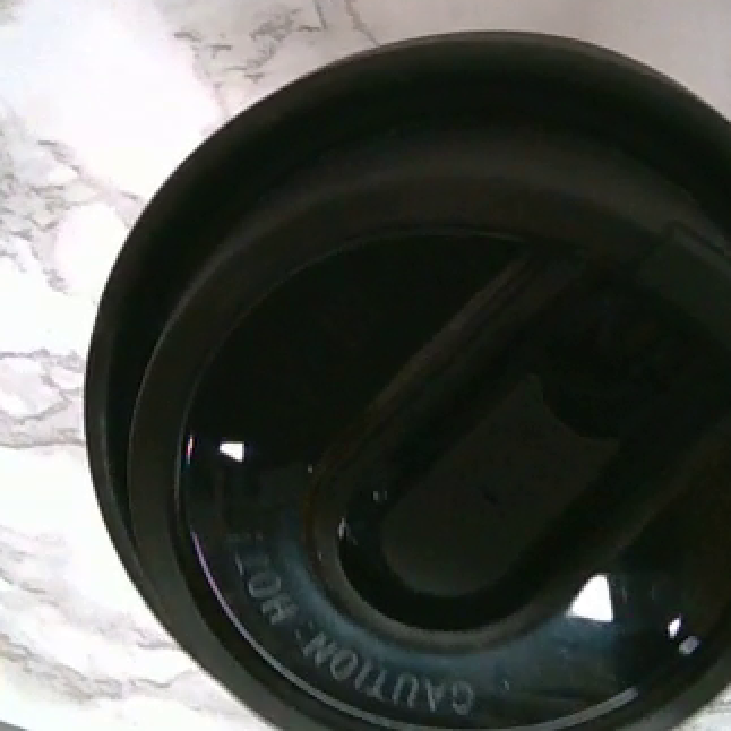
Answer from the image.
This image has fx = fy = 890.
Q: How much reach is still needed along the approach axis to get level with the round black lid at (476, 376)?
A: 1.2 cm
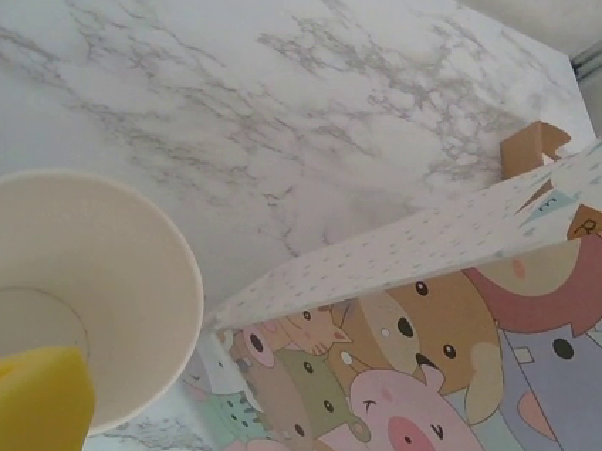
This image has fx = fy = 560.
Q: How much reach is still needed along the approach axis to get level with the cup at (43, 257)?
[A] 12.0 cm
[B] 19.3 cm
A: A
